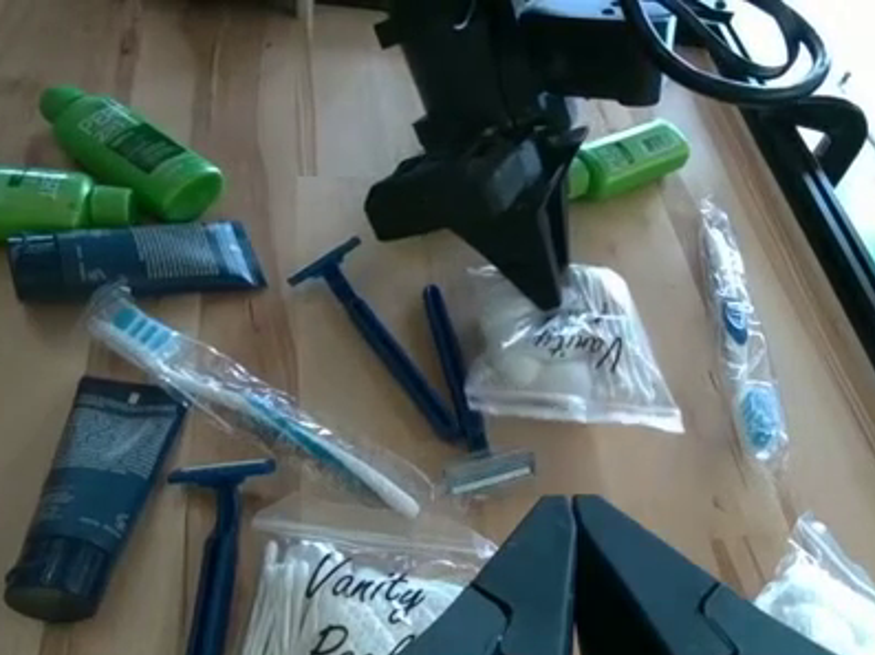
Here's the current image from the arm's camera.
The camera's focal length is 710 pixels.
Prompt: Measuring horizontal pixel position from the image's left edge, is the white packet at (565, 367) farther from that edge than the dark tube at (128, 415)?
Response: yes

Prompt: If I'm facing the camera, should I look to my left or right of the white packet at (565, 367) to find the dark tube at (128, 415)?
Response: right

